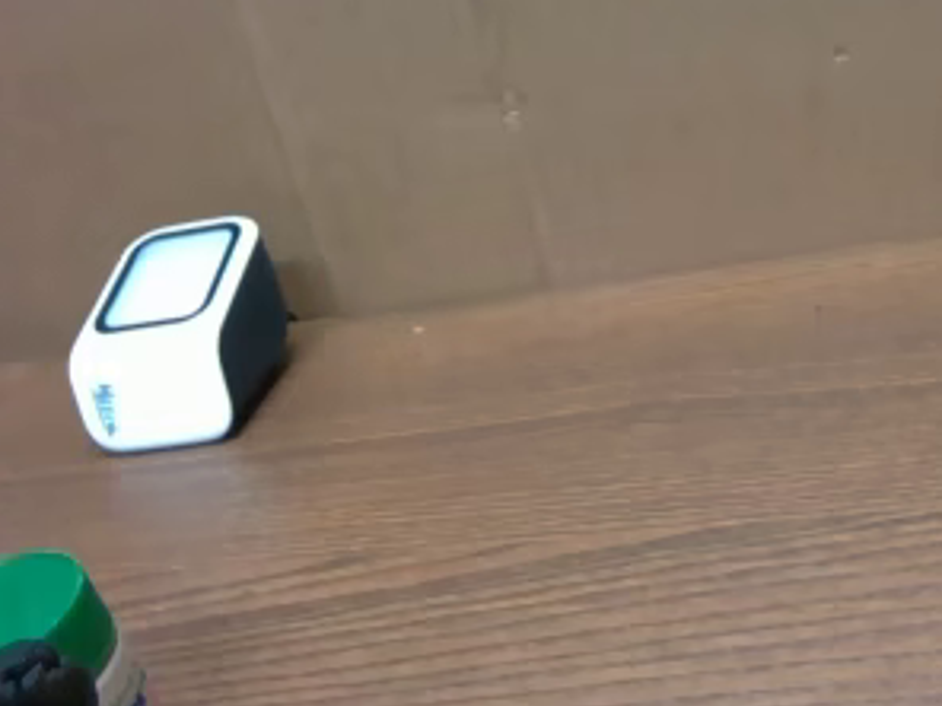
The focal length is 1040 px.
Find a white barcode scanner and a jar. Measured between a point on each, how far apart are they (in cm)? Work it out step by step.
White barcode scanner: at (179, 351), depth ≈ 54.3 cm
Jar: at (17, 599), depth ≈ 31.0 cm
Difference across the image ≈ 8.5 cm
Depth difference = 54.3 - 31.0 = 23.3 cm
Distance = sqrt(difference across the image^2 + depth difference^2) = sqrt(8.5^2 + 23.3^2) = 24.8 cm
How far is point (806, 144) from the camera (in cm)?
59.7
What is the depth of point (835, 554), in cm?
38.0
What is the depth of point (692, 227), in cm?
63.0
